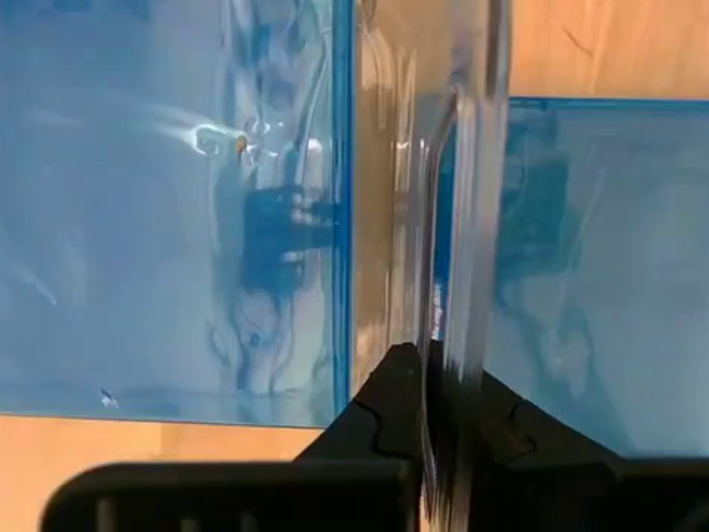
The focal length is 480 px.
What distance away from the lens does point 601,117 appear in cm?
15.2

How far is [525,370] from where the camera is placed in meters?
0.178

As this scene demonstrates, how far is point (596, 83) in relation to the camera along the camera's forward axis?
14.9 centimetres

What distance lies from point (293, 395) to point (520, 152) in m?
0.122

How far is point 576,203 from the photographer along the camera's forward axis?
6.30 inches

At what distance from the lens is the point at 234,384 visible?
18.6 centimetres

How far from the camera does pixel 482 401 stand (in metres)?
0.074

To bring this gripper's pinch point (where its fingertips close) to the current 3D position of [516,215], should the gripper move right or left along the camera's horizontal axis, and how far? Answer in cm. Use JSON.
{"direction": "right", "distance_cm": 4.1}

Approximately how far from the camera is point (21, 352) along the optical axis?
18.6 cm

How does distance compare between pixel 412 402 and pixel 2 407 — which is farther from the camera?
pixel 2 407

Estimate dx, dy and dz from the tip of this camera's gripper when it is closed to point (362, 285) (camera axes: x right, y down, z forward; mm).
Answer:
(-11, -13, 65)

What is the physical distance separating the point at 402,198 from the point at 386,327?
0.048 meters

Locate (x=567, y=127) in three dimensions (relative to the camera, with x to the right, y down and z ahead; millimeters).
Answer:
(70, -45, 153)

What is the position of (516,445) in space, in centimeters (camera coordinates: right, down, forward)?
(2.1, 2.3, 6.0)

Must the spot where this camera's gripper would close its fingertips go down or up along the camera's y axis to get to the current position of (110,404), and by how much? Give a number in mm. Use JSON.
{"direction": "down", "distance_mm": 35}

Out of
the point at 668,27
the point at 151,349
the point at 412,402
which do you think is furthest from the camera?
the point at 151,349

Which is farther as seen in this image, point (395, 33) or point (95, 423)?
point (95, 423)

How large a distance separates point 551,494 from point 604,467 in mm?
11

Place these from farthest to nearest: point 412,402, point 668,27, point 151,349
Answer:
point 151,349 → point 668,27 → point 412,402

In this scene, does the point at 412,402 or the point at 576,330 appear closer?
the point at 412,402

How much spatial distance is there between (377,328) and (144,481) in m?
0.144

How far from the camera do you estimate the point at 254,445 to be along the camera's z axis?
0.198 meters

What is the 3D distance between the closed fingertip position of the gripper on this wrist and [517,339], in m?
0.080

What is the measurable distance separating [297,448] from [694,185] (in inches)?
6.97

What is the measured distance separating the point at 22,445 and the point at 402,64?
0.217 metres

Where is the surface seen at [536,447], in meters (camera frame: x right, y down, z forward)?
(0.023, 0.023, 0.059)

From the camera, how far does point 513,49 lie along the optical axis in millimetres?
148
